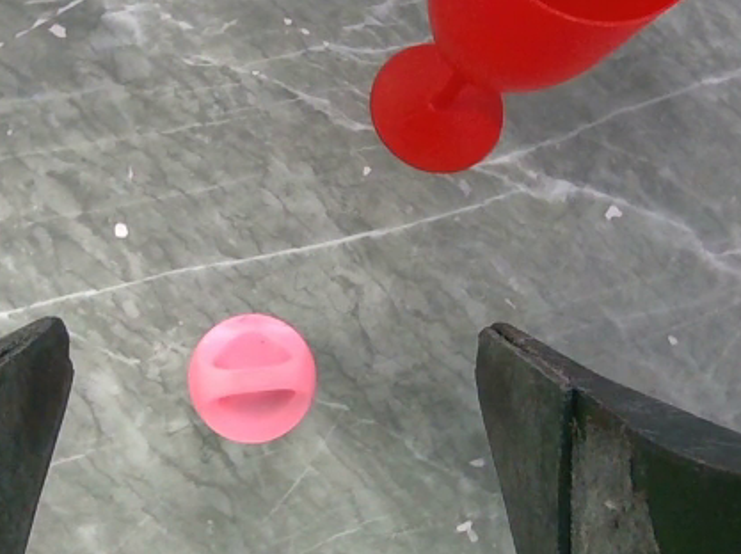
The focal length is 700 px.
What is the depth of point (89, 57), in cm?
36.4
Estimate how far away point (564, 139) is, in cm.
39.0
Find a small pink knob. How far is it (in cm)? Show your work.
Pixel: (251, 379)
Opposite edges: (251, 313), (251, 443)
Apparent span = 443 - 313 = 130 px
Real span ~ 4.2 cm
Depth = focal length * real span / apparent span = 700 * 4.2 / 130 = 22.6 cm
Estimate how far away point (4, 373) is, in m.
0.113
